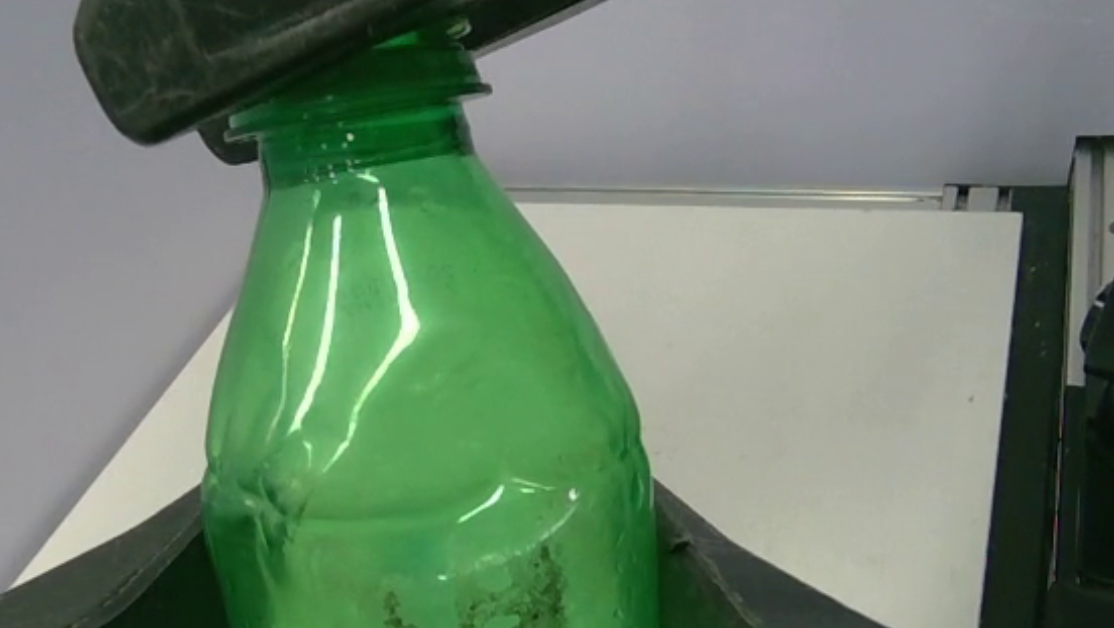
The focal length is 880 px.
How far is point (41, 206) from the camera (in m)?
0.72
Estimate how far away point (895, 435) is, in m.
0.58
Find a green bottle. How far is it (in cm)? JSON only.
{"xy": [428, 477], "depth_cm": 9.1}
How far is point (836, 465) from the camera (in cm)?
57.4
